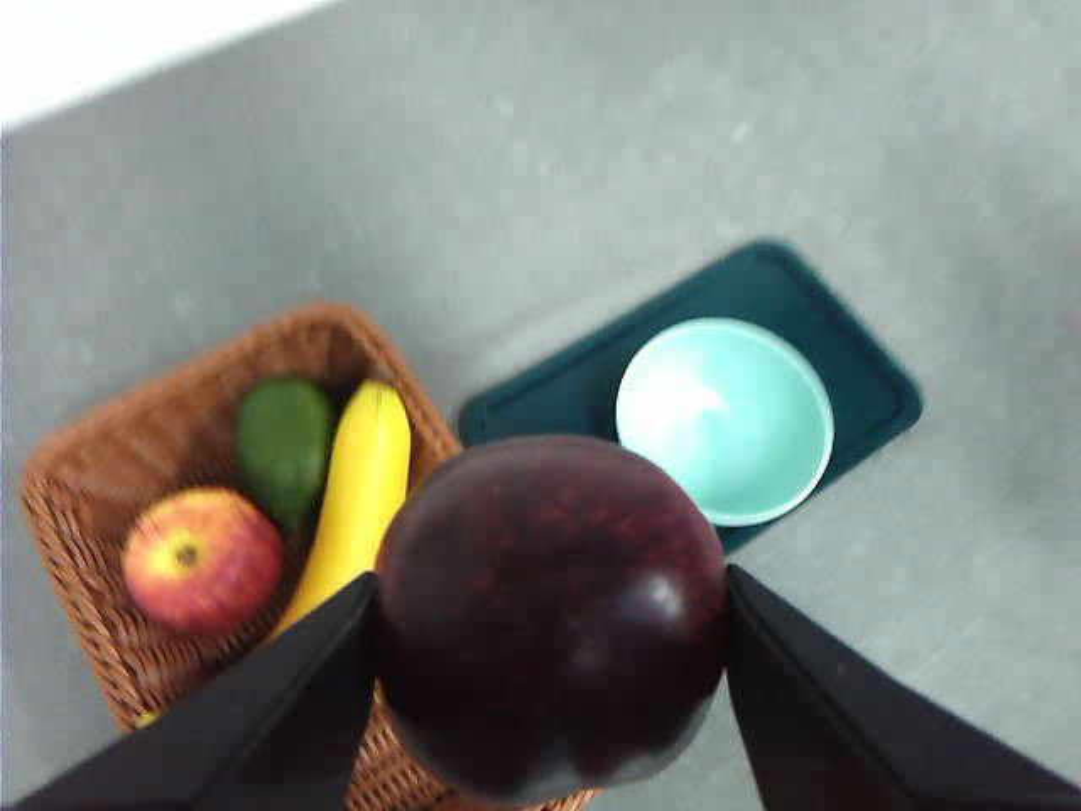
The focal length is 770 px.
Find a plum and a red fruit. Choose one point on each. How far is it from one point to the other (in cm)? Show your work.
Plum: at (549, 595), depth ≈ 10.4 cm
Red fruit: at (205, 549), depth ≈ 36.2 cm
Offset across the image ≈ 16.8 cm
Depth offset = 36.2 - 10.4 = 25.8 cm
Total distance = sqrt(offset across the image^2 + depth offset^2) = sqrt(16.8^2 + 25.8^2) = 30.8 cm
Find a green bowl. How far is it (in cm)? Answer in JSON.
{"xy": [722, 404], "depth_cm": 48.3}
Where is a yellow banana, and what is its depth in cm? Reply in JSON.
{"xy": [369, 451], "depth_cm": 39.2}
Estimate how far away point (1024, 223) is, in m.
0.56
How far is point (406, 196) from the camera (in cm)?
54.1
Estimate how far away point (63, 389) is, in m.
0.47
